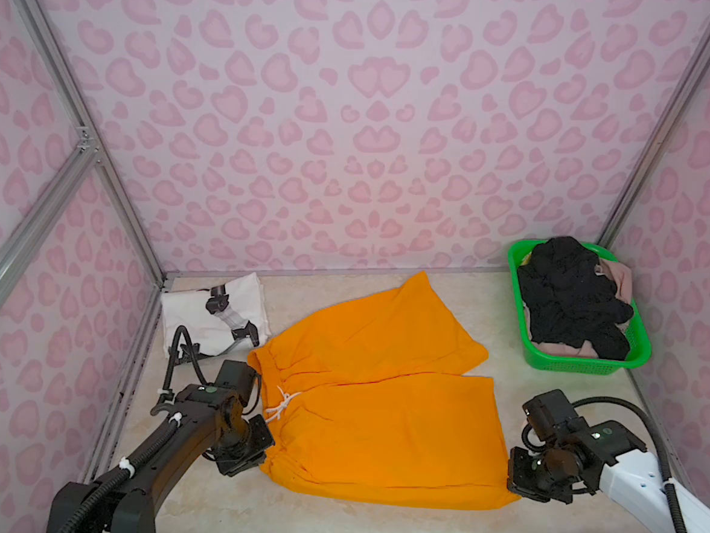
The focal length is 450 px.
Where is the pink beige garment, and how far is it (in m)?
(622, 275), 1.055 m
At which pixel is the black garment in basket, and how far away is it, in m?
(570, 303), 1.020 m
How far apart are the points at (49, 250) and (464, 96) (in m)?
0.865
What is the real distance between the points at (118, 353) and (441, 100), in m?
0.934
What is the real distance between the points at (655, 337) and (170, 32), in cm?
116.8
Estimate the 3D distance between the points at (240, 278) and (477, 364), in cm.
62.5
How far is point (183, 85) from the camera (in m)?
0.893
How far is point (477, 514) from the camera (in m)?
0.827
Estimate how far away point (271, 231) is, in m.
1.160
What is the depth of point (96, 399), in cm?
99.9
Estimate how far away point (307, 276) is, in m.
1.232
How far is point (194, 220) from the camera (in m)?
1.138
